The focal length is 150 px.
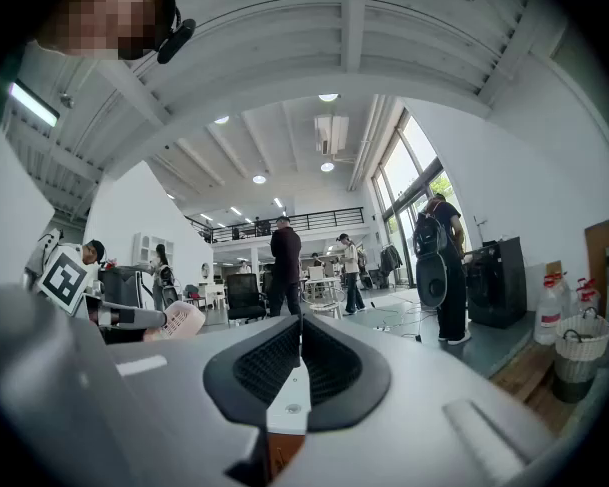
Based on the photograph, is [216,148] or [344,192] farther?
[344,192]

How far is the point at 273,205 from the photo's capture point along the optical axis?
25.376ft

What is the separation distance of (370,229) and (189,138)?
309.23 inches

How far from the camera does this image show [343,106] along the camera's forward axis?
3617 millimetres

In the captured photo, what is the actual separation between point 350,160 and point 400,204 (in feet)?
8.828

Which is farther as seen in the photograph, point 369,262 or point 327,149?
point 369,262

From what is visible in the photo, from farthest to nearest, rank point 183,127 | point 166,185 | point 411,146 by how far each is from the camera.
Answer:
1. point 166,185
2. point 411,146
3. point 183,127

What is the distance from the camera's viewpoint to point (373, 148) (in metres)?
4.201

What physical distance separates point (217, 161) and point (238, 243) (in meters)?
3.815

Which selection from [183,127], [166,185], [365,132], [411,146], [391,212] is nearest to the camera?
[183,127]

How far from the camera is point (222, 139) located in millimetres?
4475

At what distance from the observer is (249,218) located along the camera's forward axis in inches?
332.62

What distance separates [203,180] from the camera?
20.378 ft

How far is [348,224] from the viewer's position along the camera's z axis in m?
6.252

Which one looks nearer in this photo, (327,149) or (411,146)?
(411,146)

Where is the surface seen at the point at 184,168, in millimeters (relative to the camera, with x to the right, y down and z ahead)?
(-5273, -3286, 5134)

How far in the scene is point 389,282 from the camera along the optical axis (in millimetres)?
4762

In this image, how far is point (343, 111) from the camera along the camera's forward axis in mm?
3799

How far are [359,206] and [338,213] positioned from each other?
3.391 feet

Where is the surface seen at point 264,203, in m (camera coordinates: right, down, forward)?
(-2.060, -2.064, 7.474)

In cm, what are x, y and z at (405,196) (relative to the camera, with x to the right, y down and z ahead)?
(277.9, -127.6, 360.8)

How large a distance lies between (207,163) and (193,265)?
176.80 inches

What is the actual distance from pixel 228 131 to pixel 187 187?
12.871 feet
